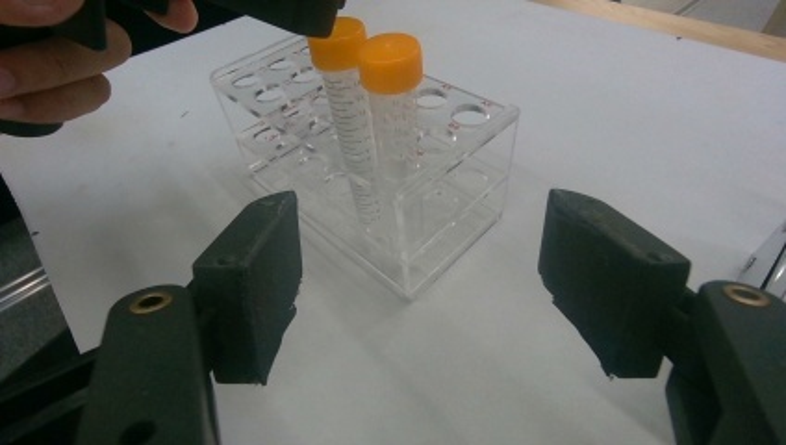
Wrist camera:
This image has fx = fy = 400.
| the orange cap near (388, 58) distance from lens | 0.124 meters |
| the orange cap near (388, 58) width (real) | 0.019 meters |
